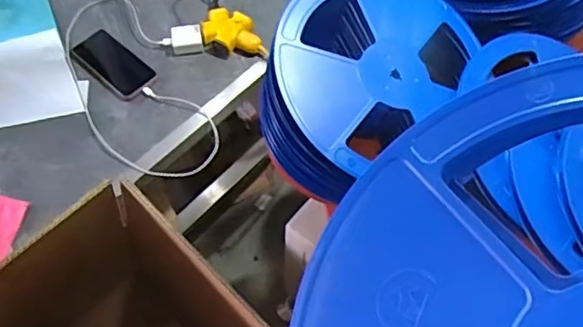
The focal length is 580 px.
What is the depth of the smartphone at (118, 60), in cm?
102.5
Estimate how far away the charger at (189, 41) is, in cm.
104.0
